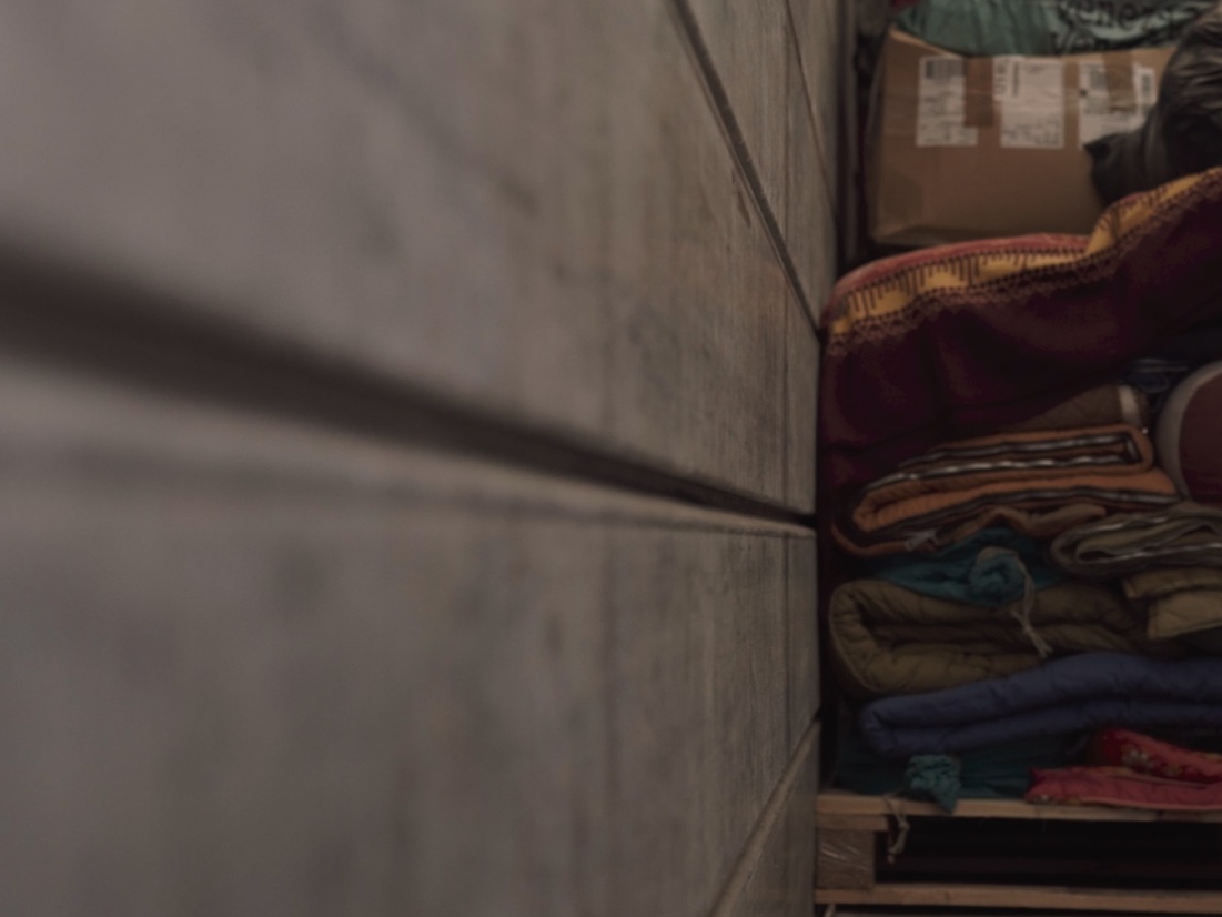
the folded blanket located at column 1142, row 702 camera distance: 245.9 cm
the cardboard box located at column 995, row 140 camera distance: 283.5 cm
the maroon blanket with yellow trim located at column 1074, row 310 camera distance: 247.9 cm
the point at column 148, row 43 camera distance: 88.4 cm
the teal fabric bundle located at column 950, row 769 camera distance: 241.8 cm
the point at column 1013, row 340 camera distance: 246.4 cm
